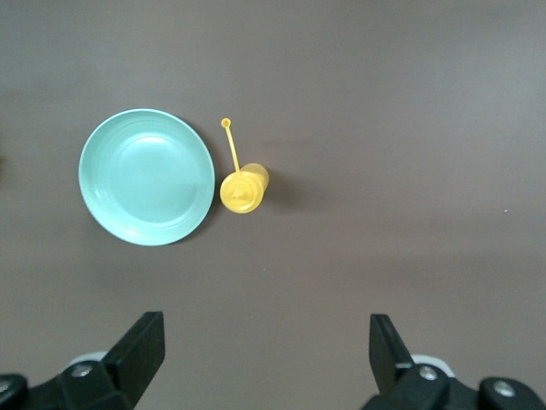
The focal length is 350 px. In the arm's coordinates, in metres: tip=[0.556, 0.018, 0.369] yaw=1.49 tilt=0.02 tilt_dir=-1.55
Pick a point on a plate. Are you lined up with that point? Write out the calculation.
Plate: pixel (146, 168)
Where the gripper would land: (288, 203)
Gap right in the image: about -0.212 m
Gap up in the image: about 0.056 m
Image right, in the arm's axes = (cos(yaw), sin(yaw)) = (cos(1.49), sin(1.49)) = (0.081, 0.997)
Image up, in the arm's axes = (-sin(yaw), cos(yaw)) = (-0.997, 0.081)
Move = gap right * image right + gap up * image up = -0.212 * (0.081, 0.997) + 0.056 * (-0.997, 0.081) = (-0.073, -0.207) m
New position = tip + move = (0.556, 0.018) + (-0.073, -0.207) = (0.483, -0.189) m
Distance to move = sqrt((-0.073)^2 + (-0.207)^2) = 0.219 m
Lined up (within 0.02 m)? 0.219 >= 0.02, so no
